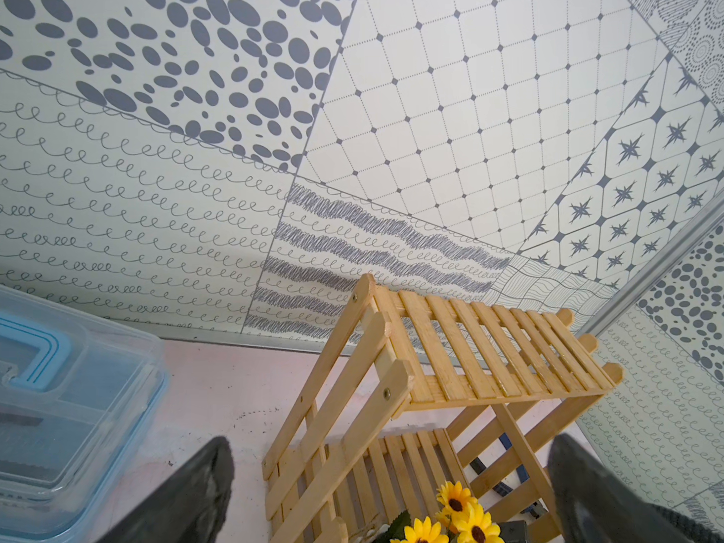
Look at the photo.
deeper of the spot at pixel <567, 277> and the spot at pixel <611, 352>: the spot at pixel <611, 352>
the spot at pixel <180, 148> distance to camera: 37.7 cm
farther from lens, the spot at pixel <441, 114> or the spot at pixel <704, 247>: the spot at pixel <704, 247>
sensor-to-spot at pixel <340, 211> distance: 46.2 cm
